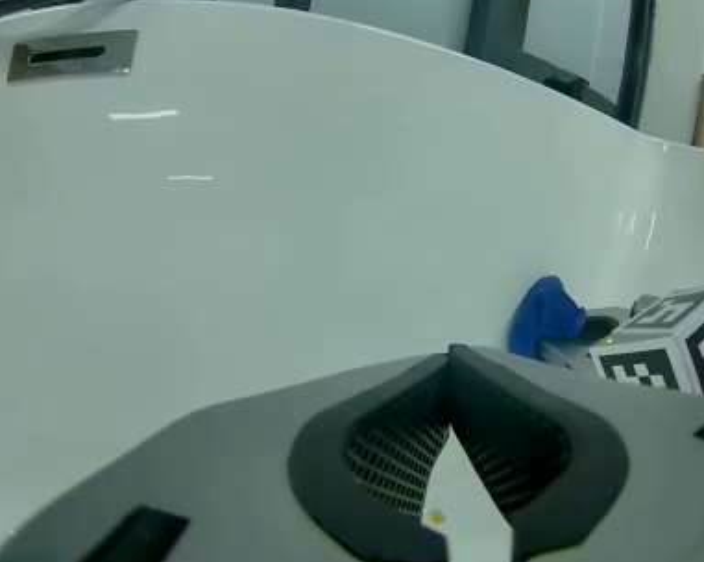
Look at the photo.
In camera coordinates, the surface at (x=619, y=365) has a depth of 5 in.
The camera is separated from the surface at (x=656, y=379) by 4 in.
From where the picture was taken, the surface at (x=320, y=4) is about 18 in away.
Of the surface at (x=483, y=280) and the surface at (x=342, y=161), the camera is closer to the surface at (x=342, y=161).
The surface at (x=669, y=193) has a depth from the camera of 9 in.
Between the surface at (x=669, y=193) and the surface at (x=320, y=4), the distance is 31 in.
